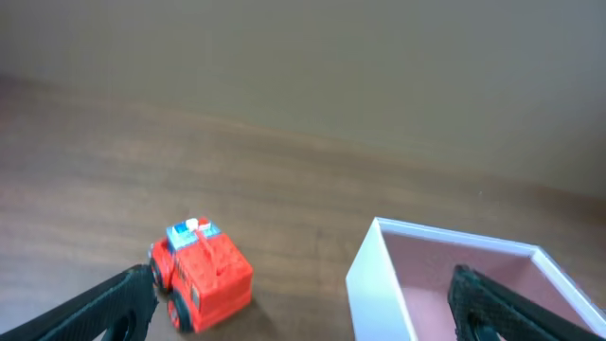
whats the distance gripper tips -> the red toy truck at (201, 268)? The gap is 14.6 centimeters.
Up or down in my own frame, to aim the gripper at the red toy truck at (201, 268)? Shift down.
